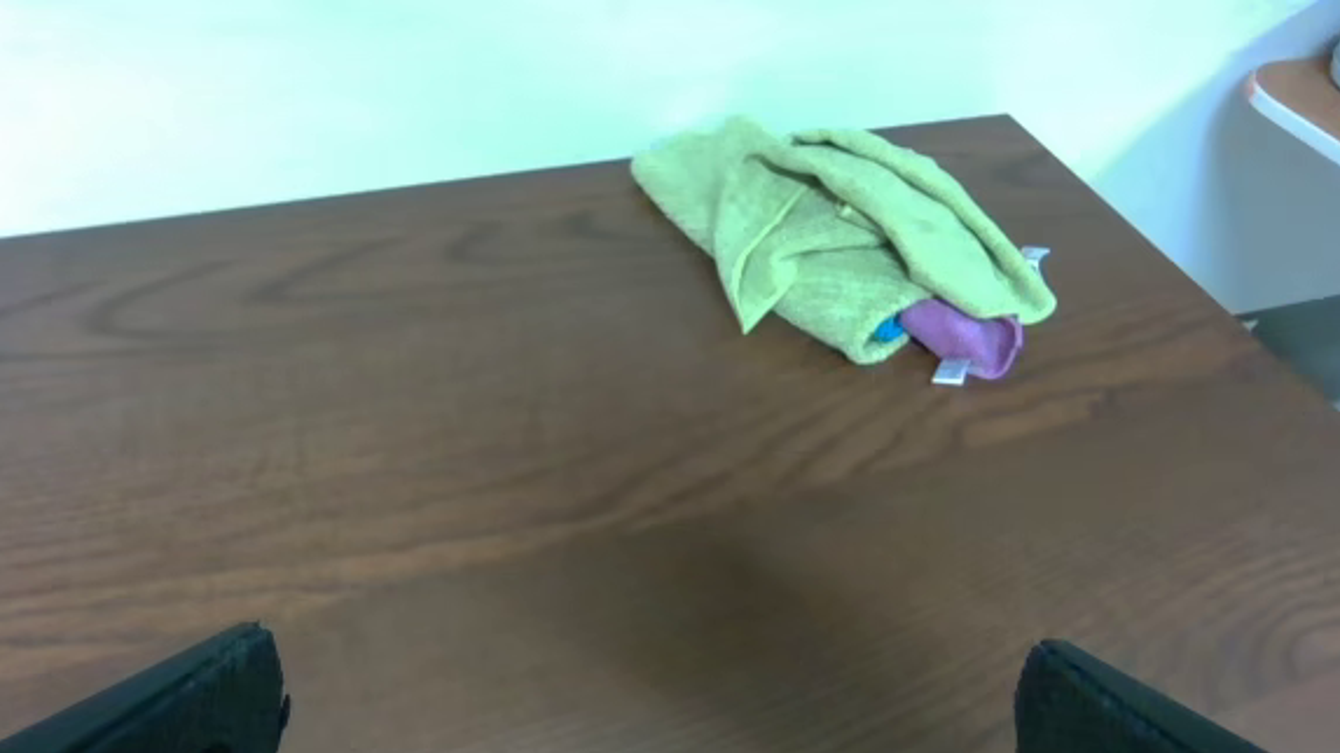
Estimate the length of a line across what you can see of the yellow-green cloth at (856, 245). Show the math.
Physical span ≈ 24.7 cm
Edges: (679, 226), (1030, 265)
Apparent span = √((1030 − 679)² + (265 − 226)²) = 353 px
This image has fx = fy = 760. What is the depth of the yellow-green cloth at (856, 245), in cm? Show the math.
Depth = focal length × physical span ÷ apparent span = 760 × 24.7 ÷ 353 = 53.2 cm
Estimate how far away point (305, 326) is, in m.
0.504
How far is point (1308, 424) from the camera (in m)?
0.502
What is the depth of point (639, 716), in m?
0.359
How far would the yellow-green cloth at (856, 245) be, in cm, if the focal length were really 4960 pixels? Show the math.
Depth = focal length × physical span ÷ apparent span = 4960 × 24.7 ÷ 353 = 347.1 cm
